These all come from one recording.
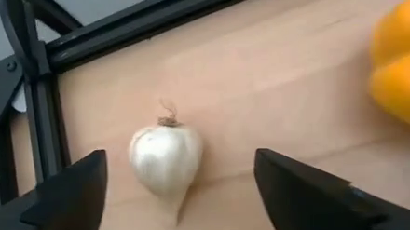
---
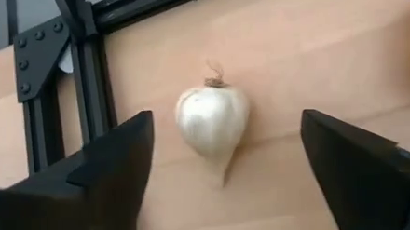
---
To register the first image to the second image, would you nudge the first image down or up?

up

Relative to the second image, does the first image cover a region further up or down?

up

